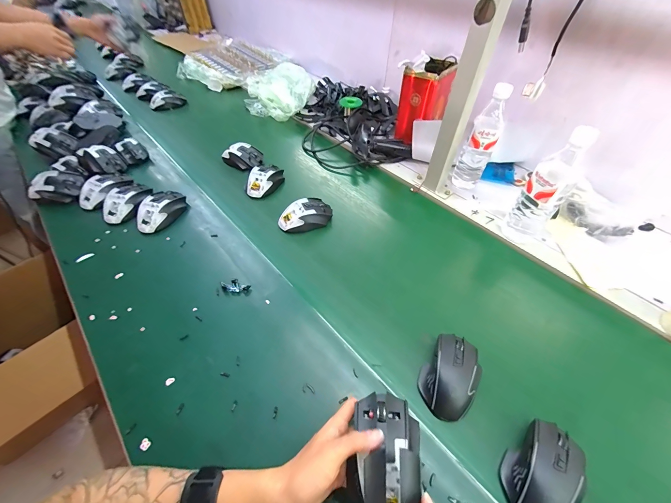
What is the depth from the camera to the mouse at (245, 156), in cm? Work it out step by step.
Edges: (221, 156), (263, 156)
Physical size across the line of sight: about 11.2 cm
Size in the image = 263 - 221 = 42 px
Focal length: about 290 px
Depth = focal length * physical size / size in the image = 290 * 11.2 / 42 = 77.3 cm
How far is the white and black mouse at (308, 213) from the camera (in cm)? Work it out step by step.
Edges: (277, 223), (332, 210)
Physical size across the line of sight: about 12.1 cm
Size in the image = sqrt((332 - 277)^2 + (223 - 210)^2) = 57 px
Depth = focal length * physical size / size in the image = 290 * 12.1 / 57 = 61.6 cm
